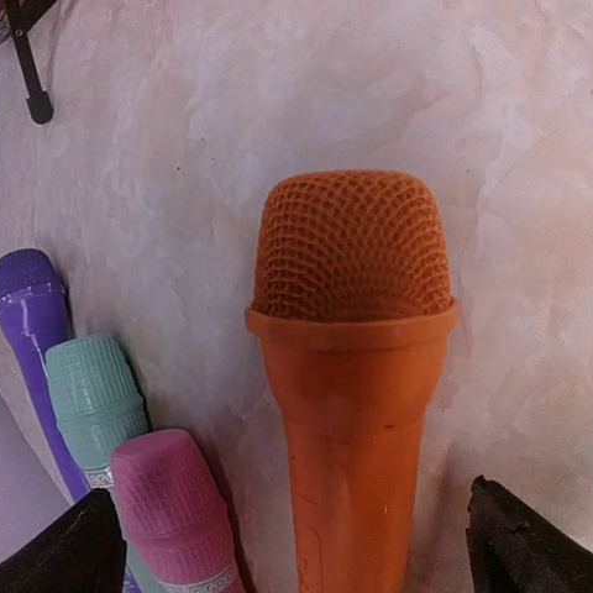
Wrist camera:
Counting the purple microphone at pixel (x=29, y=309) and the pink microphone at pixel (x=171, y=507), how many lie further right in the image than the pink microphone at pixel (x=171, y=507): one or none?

none

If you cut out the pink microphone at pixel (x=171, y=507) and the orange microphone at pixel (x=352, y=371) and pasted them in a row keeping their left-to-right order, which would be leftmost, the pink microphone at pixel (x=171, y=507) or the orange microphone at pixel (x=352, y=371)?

the pink microphone

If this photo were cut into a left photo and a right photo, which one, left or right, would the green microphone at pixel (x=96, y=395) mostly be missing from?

right

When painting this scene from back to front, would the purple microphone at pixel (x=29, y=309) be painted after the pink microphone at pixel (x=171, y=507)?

no

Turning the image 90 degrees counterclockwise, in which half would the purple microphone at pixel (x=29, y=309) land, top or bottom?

bottom

